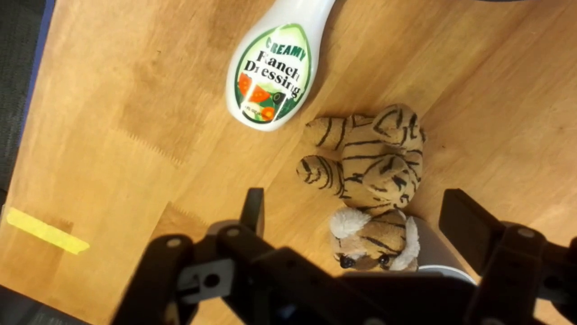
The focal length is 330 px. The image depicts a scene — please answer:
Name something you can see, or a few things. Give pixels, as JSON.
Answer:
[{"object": "toy tiger", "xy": [378, 158]}]

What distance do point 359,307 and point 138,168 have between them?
299mm

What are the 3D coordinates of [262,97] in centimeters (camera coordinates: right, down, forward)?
(-2.0, -4.8, 23.9)

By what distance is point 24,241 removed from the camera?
1.230ft

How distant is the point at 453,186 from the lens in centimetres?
30.5

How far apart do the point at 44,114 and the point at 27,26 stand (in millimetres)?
1019

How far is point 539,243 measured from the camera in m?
0.11

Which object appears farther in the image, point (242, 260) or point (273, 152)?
point (273, 152)

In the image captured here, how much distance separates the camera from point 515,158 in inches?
11.36

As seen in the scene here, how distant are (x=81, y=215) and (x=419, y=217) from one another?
0.35 m

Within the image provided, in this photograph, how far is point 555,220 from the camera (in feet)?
1.02

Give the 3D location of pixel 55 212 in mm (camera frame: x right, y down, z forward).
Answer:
(-250, 52, 354)

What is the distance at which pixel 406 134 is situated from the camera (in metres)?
0.20

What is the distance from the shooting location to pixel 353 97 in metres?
0.28

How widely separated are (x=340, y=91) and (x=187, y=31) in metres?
0.13

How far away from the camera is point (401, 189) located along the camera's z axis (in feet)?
0.65

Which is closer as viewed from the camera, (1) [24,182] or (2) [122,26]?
(2) [122,26]

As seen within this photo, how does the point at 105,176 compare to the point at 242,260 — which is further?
the point at 105,176
